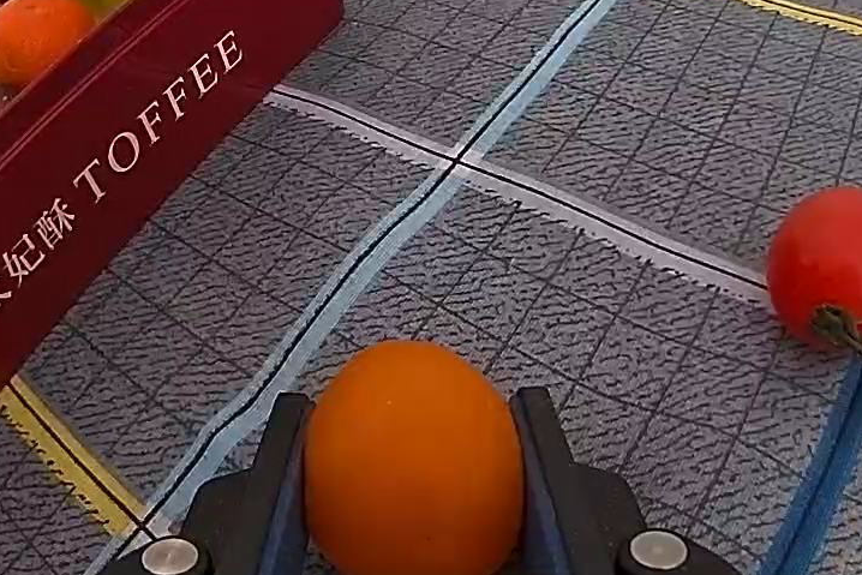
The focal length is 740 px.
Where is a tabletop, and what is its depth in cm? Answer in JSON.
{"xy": [657, 83], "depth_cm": 18.3}
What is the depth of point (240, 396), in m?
0.139
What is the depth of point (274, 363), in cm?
14.4
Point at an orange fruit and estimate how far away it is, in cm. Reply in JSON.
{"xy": [413, 467], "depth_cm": 9.5}
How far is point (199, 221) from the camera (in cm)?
17.5
